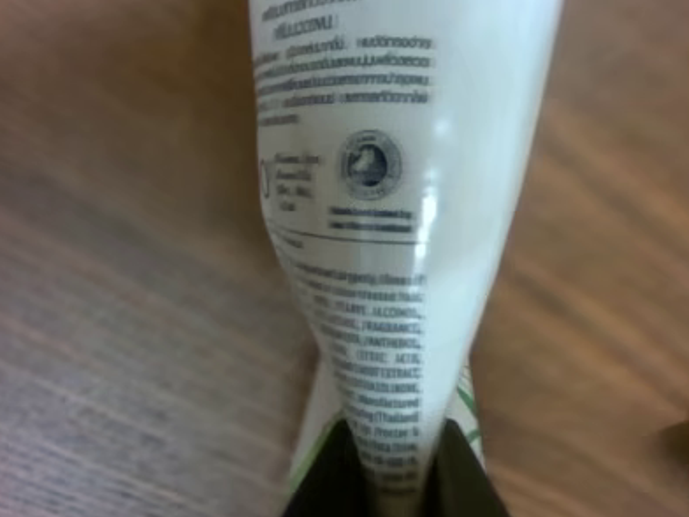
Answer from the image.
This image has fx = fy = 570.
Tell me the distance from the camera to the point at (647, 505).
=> About 16.3 centimetres
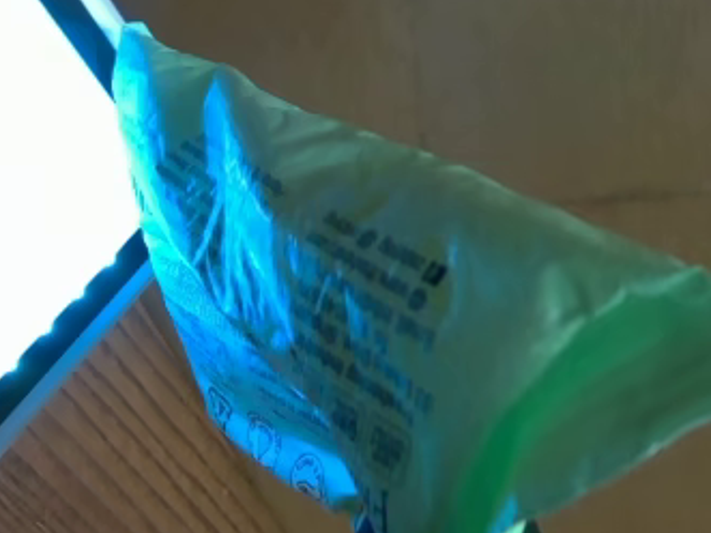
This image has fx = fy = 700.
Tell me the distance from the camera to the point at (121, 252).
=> About 15.6 centimetres
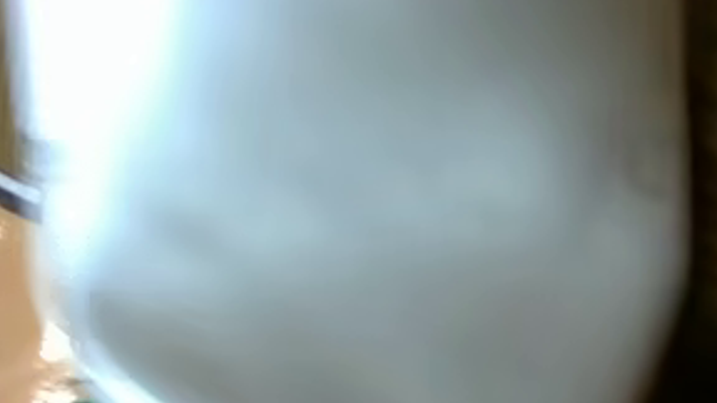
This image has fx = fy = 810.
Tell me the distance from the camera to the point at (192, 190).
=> About 7.3 centimetres
